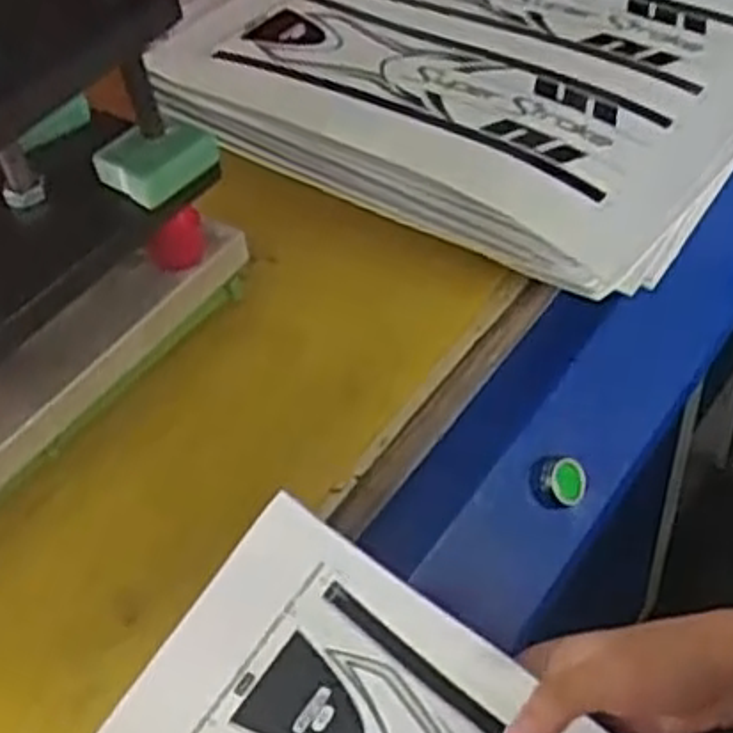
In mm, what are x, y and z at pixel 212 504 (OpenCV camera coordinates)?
(-75, 68, 511)

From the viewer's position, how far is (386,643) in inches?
17.18

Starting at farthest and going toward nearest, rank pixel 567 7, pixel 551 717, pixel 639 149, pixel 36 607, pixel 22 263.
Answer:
pixel 567 7, pixel 639 149, pixel 22 263, pixel 36 607, pixel 551 717

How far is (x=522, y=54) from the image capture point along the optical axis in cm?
63.9

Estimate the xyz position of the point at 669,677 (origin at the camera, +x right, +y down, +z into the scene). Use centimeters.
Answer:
(12.3, 12.6, 42.0)

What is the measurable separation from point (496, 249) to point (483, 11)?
7.21 inches

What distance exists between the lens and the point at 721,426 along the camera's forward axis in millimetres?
1303

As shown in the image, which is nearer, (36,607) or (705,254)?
(36,607)

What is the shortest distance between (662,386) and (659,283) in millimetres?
67

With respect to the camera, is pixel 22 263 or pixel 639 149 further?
pixel 639 149

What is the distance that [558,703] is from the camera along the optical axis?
0.406 m

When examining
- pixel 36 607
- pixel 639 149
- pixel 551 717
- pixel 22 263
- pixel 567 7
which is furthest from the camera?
pixel 567 7

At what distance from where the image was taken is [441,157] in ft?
1.877

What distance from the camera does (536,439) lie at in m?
0.573

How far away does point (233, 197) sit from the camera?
634 millimetres

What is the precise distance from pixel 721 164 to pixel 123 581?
1.406ft

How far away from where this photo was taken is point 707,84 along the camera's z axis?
24.39 inches

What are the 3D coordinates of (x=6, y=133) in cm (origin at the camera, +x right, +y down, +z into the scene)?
(-16.9, -10.9, 50.4)

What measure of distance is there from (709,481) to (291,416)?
1.206 metres

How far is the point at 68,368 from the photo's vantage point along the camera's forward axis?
51.6cm

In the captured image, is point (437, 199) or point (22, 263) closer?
point (22, 263)

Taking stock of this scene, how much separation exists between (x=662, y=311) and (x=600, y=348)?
6.0cm
